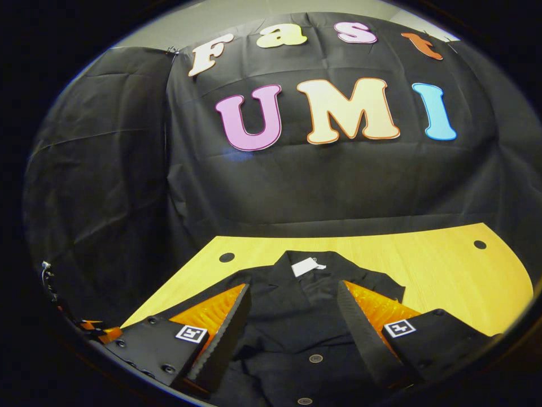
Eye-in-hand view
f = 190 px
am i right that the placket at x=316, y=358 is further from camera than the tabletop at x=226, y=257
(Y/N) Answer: N
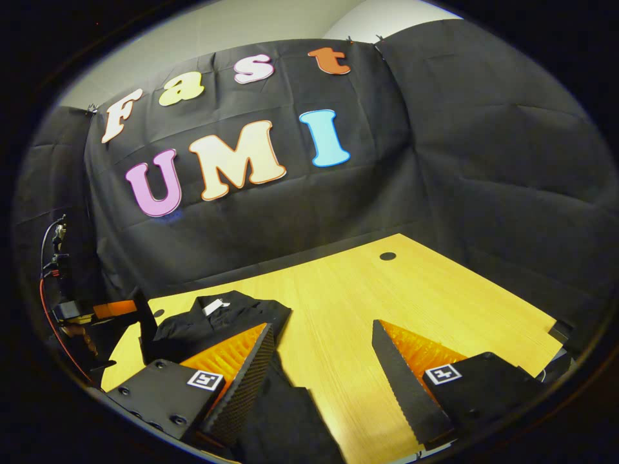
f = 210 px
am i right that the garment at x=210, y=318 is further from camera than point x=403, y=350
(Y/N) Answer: Y
